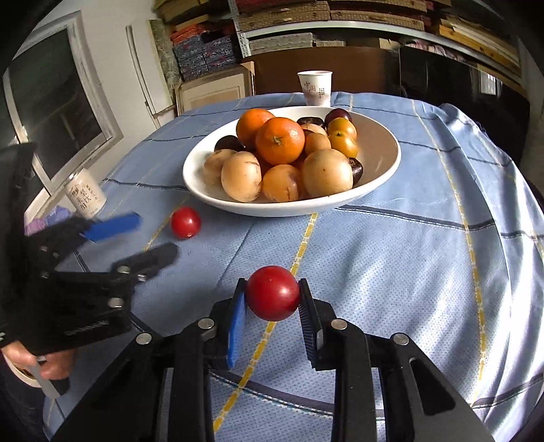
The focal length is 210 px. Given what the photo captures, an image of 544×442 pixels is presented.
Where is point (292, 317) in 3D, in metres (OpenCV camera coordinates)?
(0.013, 0.057, 0.133)

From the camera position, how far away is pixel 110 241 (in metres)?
0.226

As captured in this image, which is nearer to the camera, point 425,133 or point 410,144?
point 410,144

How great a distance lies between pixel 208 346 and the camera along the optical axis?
0.066 m

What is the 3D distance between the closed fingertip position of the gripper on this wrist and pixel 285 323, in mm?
26

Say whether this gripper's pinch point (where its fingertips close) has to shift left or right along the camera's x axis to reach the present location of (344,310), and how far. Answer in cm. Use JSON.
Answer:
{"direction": "right", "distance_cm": 4.6}

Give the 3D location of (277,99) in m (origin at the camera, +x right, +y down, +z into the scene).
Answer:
(0.012, -0.354, 0.480)

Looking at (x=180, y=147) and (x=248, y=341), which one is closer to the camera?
(x=248, y=341)

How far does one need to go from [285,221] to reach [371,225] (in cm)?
7.7

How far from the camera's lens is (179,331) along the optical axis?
13.5 cm

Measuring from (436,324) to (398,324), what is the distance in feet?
0.105

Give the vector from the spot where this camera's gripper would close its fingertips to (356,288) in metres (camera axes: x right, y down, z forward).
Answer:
(0.057, 0.003, 0.006)

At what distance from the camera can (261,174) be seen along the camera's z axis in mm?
189

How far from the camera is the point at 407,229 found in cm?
15.9

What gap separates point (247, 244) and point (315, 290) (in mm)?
71

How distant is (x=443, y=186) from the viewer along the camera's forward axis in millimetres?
184

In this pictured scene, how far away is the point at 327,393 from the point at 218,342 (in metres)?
0.081

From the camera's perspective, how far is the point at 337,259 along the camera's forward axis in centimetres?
15.5

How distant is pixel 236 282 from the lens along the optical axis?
157mm

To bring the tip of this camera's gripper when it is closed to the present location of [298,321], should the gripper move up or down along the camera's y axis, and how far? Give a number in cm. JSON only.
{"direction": "down", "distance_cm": 2.3}

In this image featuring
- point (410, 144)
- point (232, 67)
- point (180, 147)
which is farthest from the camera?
point (232, 67)

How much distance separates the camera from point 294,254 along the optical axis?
0.165 meters

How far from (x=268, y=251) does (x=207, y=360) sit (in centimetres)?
11.5

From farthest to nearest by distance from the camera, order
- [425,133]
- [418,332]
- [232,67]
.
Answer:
[232,67] → [425,133] → [418,332]

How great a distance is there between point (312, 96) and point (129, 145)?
4.378ft

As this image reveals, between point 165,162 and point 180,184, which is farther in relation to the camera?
point 165,162

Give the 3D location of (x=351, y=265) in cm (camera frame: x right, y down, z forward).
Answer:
(5.8, 2.5, 14.8)
